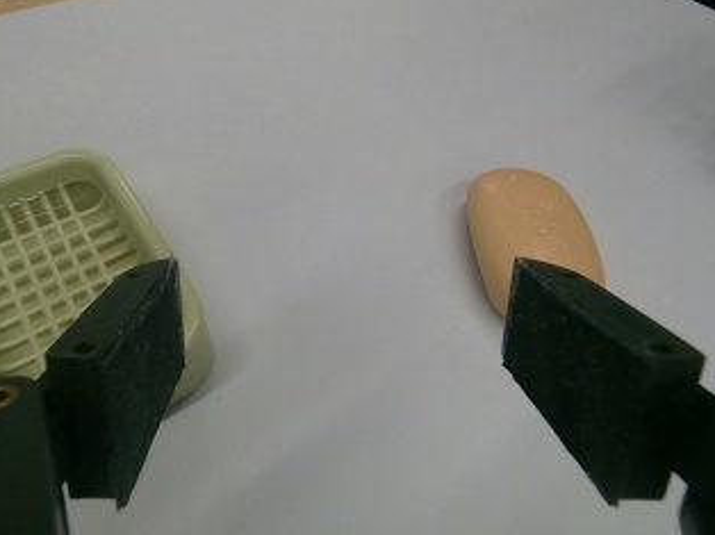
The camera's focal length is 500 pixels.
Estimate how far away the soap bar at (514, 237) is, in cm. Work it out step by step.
True size: about 5.4 cm
Endpoints: (474, 250), (583, 217)
Size in the image = sqrt((583 - 474)^2 + (250 - 217)^2) = 114 px
Depth = focal length * true size / size in the image = 500 * 5.4 / 114 = 23.7 cm
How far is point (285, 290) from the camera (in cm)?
22.6
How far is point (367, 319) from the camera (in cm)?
22.0
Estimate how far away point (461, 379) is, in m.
0.21
